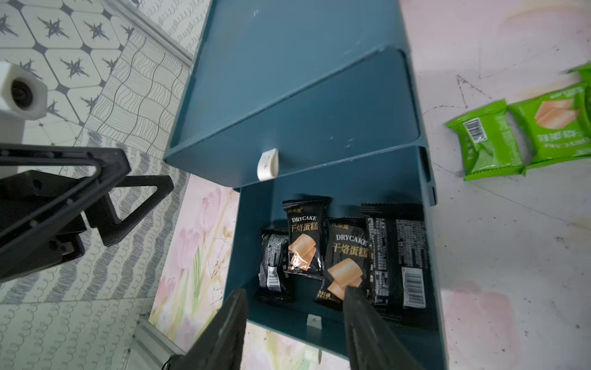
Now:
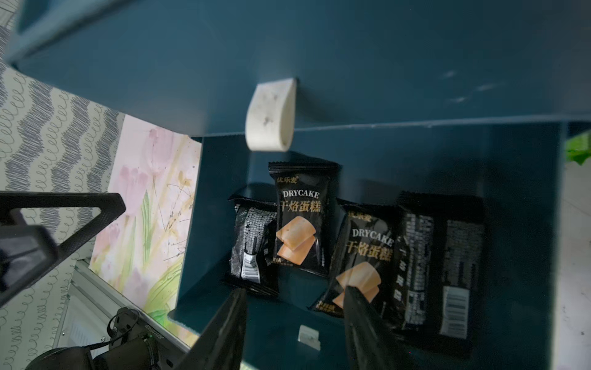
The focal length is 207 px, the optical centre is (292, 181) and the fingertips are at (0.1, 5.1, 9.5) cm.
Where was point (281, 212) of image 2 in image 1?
[291, 233]
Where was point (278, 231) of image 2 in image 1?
[289, 246]
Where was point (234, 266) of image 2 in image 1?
[261, 279]
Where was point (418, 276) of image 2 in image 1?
[380, 259]
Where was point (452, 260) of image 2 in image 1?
[405, 248]
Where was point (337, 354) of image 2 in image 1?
[334, 331]
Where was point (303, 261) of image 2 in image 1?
[309, 266]
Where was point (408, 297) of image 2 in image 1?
[375, 276]
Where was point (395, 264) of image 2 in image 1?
[369, 258]
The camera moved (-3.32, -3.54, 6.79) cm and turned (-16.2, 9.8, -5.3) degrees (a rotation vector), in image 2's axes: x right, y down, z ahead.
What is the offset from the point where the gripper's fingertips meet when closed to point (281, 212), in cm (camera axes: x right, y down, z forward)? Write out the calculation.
Match in image 1: (291, 233)
Lens distortion: small, but non-square pixels can throw off triangulation
Depth by eye ≈ 15.5 cm
Right of the camera = (x - centre x) × depth / focal length = (281 - 292) × 15.5 / 207 = -0.8 cm
Down from the camera = (y - centre y) × depth / focal length = (212 - 181) × 15.5 / 207 = 2.3 cm
From the fingertips = (right, down, depth) - fingertips = (-0.8, 2.3, 15.5) - (0.1, 5.1, 9.5) = (-0.9, -2.8, 6.0) cm
Between the fingers? no
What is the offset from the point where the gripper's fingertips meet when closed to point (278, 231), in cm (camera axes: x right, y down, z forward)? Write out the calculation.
Match in image 1: (289, 246)
Lens distortion: small
Corrected for the turn = (289, 246) rotated by (16.2, -9.8, 5.3) degrees = (251, 184)
Disparity in y = 184 - 231 = -47 px
Pixels from centre = 184 - 181 = 3 px
Depth = (focal length × move down - pixels from centre × move ahead) / disparity = (207 × (-3.54) - 3 × 6.79) / (-47) = (-732.78 - 20.37) / (-47) = -753.15 / (-47) = 16.0 cm
Right of the camera ≈ -1.1 cm
Down from the camera ≈ 3.6 cm
From the fingertips = (right, down, depth) - fingertips = (-1.1, 3.6, 16.0) - (0.1, 5.1, 9.5) = (-1.2, -1.5, 6.5) cm
Between the fingers? no
